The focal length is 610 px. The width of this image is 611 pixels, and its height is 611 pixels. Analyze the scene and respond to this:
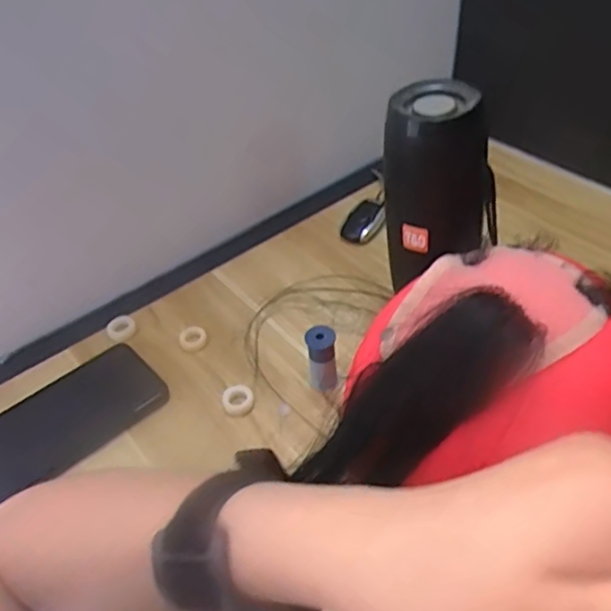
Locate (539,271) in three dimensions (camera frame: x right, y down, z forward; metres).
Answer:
(0.135, -0.020, 0.352)

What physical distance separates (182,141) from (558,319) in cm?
26.5

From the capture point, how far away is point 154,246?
1.690ft

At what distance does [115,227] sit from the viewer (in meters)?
0.442

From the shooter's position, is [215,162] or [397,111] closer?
[397,111]

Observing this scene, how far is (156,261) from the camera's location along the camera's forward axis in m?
0.542

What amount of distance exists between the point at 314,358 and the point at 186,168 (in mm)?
168

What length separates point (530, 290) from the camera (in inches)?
13.32

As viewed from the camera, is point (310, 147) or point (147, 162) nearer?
point (147, 162)

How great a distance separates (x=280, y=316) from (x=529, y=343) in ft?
0.813

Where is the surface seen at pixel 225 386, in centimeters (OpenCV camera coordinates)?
(-6.1, 6.2, 46.8)

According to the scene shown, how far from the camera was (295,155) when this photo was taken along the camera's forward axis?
1.854 ft

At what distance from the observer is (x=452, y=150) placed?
0.400 m

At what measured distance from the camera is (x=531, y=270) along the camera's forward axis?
354mm

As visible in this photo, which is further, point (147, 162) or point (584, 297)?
point (147, 162)

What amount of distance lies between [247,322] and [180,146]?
0.525ft

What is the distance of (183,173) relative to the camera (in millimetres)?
452

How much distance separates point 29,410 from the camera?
47.2 centimetres

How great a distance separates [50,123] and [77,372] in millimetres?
269

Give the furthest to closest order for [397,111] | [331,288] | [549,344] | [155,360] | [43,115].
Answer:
[331,288] → [155,360] → [397,111] → [549,344] → [43,115]

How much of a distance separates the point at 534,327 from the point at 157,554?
0.212 meters

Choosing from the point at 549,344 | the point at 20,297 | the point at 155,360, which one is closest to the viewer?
the point at 549,344

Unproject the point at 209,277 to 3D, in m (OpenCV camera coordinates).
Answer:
(-0.087, -0.026, 0.555)
